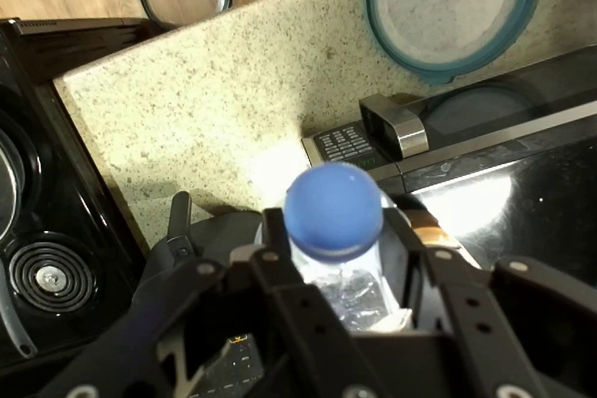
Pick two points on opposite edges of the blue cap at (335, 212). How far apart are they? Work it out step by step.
Physical size ≈ 3.4 cm
Edges: (284, 212), (382, 212)
Size in pixels = 382 − 284 = 98 px
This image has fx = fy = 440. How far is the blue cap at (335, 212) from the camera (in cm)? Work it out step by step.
Distance = focal length × physical size / size in pixels = 440 × 3.4 / 98 = 15.3 cm
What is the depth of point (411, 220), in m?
0.474
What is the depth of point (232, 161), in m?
0.760
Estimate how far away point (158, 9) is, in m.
1.480
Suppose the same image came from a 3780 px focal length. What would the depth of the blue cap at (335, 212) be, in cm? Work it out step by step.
Distance = focal length × physical size / size in pixels = 3780 × 3.4 / 98 = 131.1 cm
